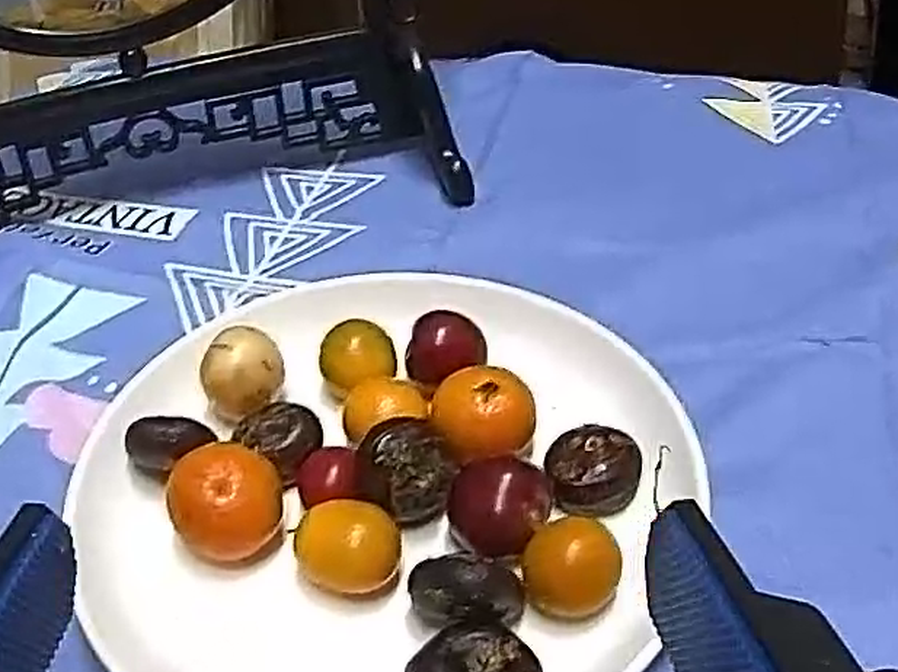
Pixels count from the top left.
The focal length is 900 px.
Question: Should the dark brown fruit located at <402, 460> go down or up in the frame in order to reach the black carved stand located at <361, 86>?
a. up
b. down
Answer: a

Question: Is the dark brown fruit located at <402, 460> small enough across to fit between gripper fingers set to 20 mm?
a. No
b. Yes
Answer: a

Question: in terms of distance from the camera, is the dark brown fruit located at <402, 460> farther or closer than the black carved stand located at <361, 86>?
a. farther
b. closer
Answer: b

